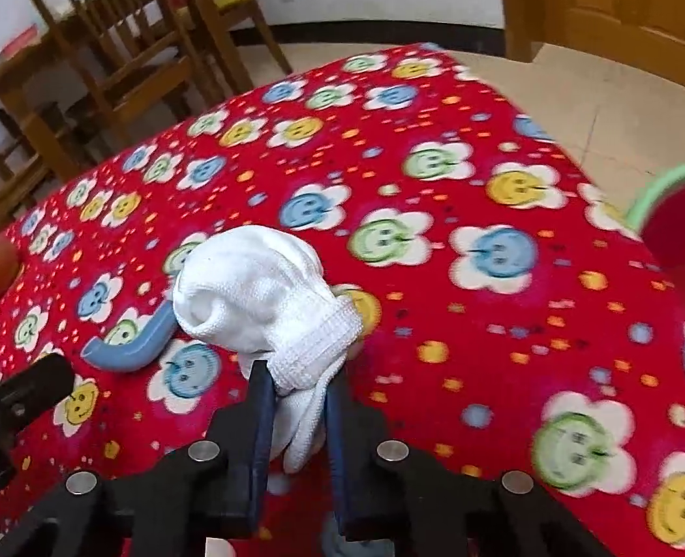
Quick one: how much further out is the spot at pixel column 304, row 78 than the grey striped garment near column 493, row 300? I don't see the grey striped garment anywhere in the frame.
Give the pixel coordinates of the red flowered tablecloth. column 475, row 345
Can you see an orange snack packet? nope
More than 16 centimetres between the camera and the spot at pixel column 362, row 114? yep
